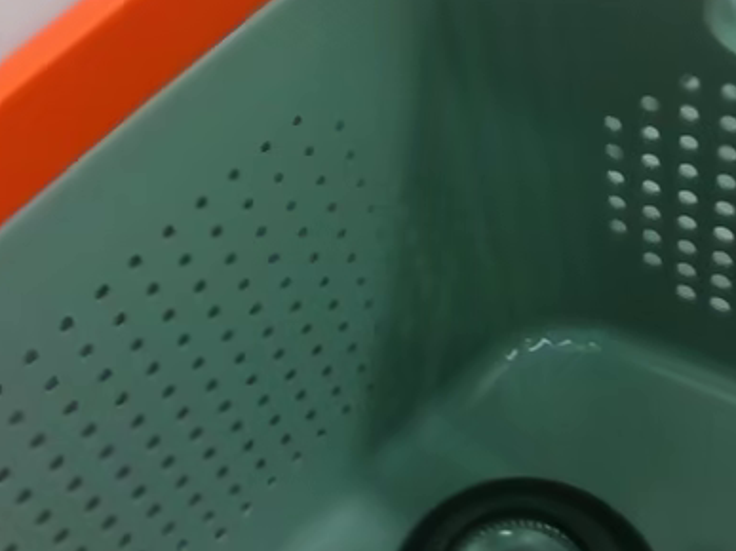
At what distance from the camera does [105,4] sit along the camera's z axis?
0.723 ft

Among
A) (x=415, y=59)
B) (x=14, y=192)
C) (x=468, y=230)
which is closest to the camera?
(x=14, y=192)

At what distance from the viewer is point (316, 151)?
274mm

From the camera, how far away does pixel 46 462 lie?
261 millimetres

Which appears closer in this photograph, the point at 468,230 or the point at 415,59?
the point at 415,59

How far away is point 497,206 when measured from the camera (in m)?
0.323

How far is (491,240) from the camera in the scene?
333 mm

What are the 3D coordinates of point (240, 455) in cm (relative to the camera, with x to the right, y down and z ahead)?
(-3.4, 4.9, 31.3)

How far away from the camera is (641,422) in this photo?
35.3 centimetres

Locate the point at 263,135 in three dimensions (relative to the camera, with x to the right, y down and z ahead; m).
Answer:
(-0.024, -0.032, 0.260)

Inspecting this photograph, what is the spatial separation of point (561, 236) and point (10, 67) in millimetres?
171

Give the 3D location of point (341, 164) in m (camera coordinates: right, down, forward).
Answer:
(-0.007, -0.027, 0.283)

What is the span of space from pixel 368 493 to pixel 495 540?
7.2 centimetres

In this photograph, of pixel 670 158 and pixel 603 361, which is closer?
pixel 670 158

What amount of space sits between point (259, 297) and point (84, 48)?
87 mm

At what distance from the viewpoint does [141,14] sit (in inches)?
8.82

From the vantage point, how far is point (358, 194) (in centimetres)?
29.3

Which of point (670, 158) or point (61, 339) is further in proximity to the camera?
point (670, 158)

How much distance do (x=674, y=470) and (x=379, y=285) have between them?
105 millimetres

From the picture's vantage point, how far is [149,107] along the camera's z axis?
234 mm

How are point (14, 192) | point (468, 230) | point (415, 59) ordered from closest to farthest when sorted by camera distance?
point (14, 192) → point (415, 59) → point (468, 230)

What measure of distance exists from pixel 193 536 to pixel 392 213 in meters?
0.103

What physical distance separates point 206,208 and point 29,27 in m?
0.059
